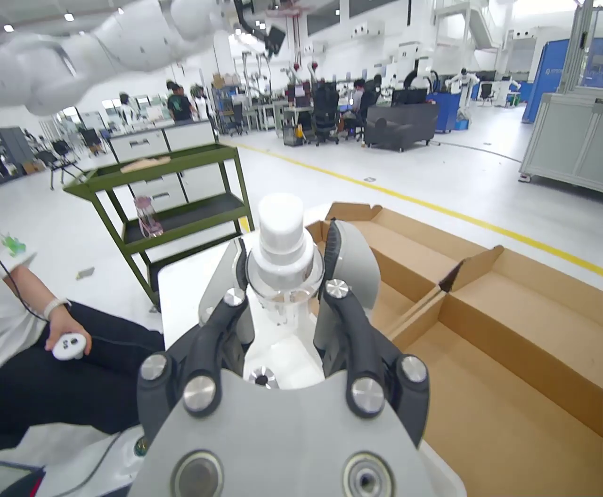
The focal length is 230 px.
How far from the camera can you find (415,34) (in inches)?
168.78

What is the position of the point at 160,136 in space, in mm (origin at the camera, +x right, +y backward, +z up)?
(-907, -1494, 689)

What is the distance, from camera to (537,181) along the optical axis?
6.469ft

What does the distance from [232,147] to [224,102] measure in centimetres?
523.5

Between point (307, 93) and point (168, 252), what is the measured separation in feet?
12.711

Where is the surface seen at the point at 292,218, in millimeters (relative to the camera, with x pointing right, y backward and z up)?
(-1, -84, 8)

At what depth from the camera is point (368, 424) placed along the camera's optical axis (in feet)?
0.170

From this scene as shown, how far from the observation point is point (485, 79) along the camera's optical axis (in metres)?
4.237

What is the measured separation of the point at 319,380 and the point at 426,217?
1.751 metres

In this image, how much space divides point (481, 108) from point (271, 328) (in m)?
6.698

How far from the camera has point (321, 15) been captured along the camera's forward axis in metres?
5.177

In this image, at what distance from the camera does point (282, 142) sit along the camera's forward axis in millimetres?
4738

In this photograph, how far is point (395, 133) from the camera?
10.318 feet

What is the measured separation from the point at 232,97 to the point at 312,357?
20.524 ft

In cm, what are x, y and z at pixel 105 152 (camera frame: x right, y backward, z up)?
(-377.6, -433.0, 171.3)

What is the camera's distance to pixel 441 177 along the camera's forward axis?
2.312m

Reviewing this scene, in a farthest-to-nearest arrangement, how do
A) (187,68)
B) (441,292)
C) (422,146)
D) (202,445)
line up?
(187,68) → (422,146) → (441,292) → (202,445)

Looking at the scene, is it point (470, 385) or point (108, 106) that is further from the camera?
point (108, 106)

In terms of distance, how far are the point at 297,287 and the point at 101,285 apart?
194.7 cm

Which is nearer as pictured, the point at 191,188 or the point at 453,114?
the point at 191,188

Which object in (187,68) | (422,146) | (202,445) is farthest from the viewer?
(187,68)

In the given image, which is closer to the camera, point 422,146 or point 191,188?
point 191,188

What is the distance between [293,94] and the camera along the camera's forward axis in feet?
13.981
